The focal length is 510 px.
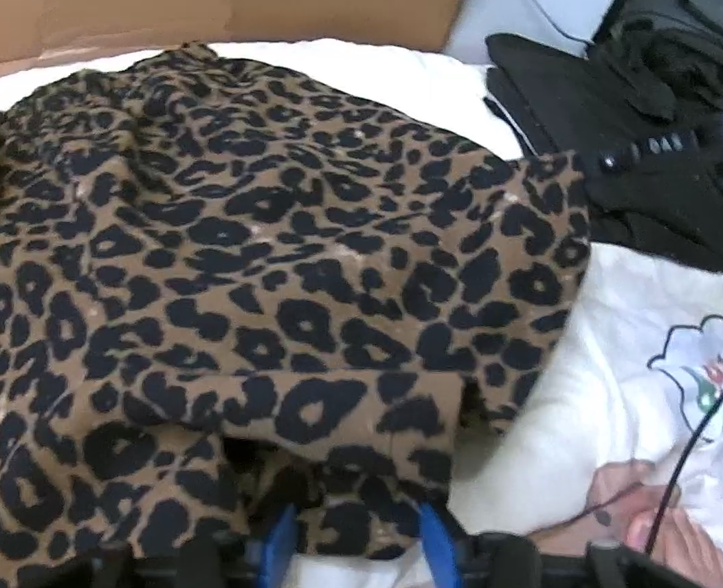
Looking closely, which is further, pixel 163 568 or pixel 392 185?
pixel 392 185

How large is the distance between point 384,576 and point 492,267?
14.3cm

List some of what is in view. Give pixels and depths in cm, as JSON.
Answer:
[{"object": "leopard-print garment", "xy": [168, 264], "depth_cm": 22.0}]

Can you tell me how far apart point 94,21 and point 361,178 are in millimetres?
384

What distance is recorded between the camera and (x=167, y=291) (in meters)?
0.21

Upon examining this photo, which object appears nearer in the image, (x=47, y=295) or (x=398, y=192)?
(x=47, y=295)

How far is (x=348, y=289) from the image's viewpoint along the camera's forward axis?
8.62 inches

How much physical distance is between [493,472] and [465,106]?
1.114ft

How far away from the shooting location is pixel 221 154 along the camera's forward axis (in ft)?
0.93

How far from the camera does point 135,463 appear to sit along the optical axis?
0.550 feet

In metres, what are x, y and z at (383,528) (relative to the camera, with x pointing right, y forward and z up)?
(0.008, 0.169, -0.084)

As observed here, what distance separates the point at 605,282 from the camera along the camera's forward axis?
34.2cm

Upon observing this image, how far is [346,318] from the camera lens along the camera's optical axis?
21.5 cm

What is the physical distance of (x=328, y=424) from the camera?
15.4 centimetres

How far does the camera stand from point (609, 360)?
290 millimetres

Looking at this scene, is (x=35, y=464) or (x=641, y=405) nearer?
(x=35, y=464)

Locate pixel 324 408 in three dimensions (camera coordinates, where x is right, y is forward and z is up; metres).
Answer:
(-0.012, 0.156, -0.036)

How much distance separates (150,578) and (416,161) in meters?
0.27
